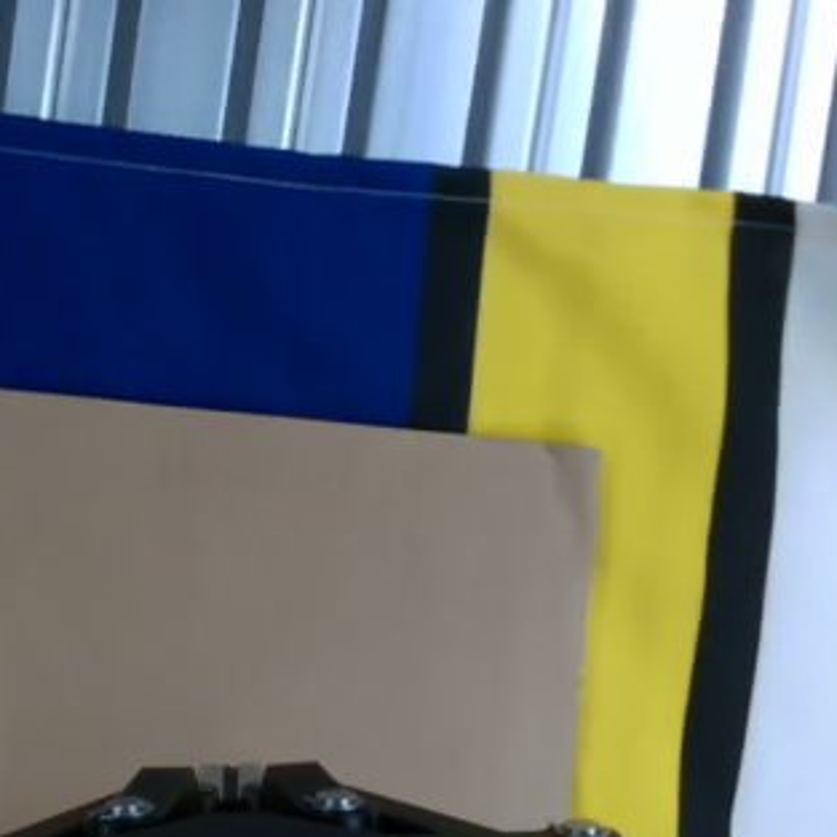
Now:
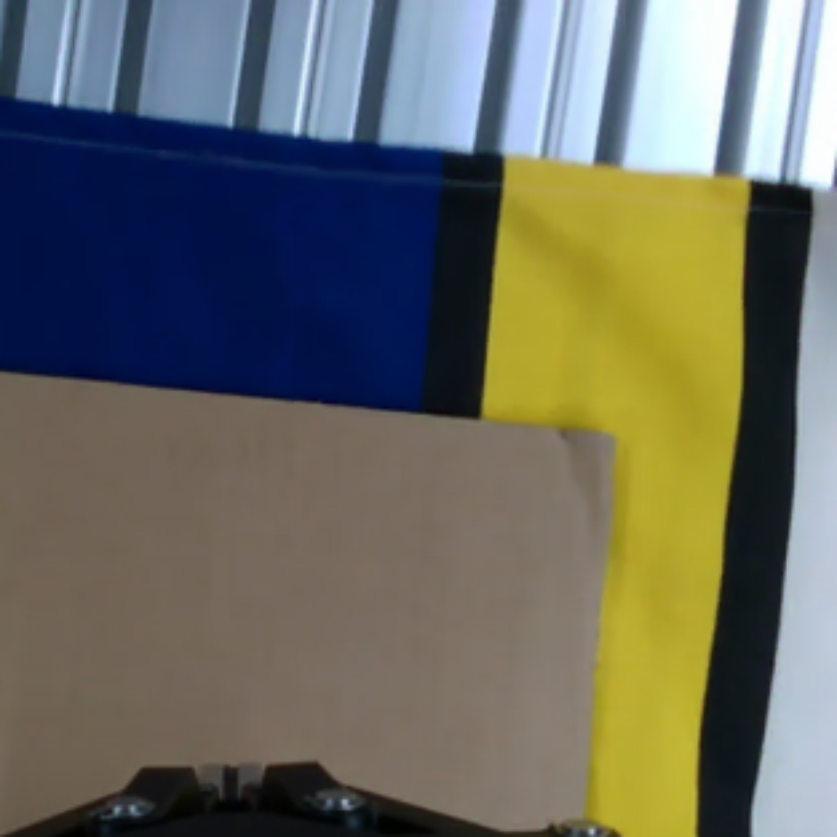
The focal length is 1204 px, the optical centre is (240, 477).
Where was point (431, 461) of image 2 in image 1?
[419, 475]
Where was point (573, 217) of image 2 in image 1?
[560, 233]
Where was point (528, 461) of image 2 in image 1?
[514, 475]
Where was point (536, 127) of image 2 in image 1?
[523, 137]
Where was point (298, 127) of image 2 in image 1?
[287, 137]
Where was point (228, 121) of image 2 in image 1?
[217, 133]
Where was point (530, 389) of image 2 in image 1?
[517, 404]
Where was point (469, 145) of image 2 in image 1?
[457, 158]
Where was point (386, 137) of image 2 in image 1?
[374, 150]
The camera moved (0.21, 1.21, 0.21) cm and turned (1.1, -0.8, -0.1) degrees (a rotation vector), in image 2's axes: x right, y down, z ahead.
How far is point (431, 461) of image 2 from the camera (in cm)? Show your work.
Same point in image 1: (419, 475)
Lens distortion: small
Corrected for the turn = (419, 475) rotated by (-1.1, 0.8, 0.1) degrees = (436, 498)
Disparity in y = 498 - 461 = 37 px
Pixels from centre = 498 - 477 = 21 px
Depth = (focal length * move down - pixels from centre * move ahead) / disparity = (1204 * 1.21 - 21 * 0.21) / 37 = (1456.84 - 4.41) / 37 = 1452.43 / 37 = 39.3 cm
